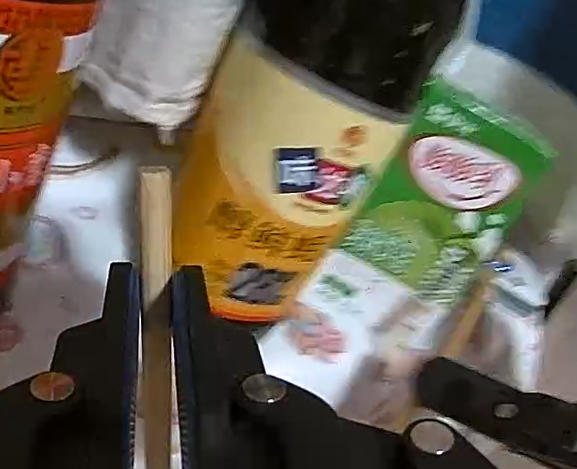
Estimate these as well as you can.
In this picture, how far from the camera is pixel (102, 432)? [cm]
~7.9 centimeters

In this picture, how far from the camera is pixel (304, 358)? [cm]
~21.2 centimeters

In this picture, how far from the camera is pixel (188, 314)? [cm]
~10.8 centimeters

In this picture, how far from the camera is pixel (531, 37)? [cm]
~24.2 centimeters

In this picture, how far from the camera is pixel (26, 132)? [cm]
~10.8 centimeters

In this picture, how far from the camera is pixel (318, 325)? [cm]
~23.1 centimeters

